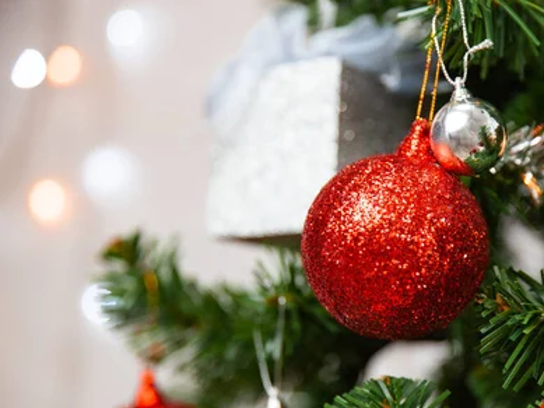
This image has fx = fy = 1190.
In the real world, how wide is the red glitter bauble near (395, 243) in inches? 2
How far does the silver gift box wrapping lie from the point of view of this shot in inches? 19
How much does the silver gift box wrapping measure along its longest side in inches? 4
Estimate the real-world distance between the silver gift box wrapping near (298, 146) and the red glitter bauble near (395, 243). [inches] 5
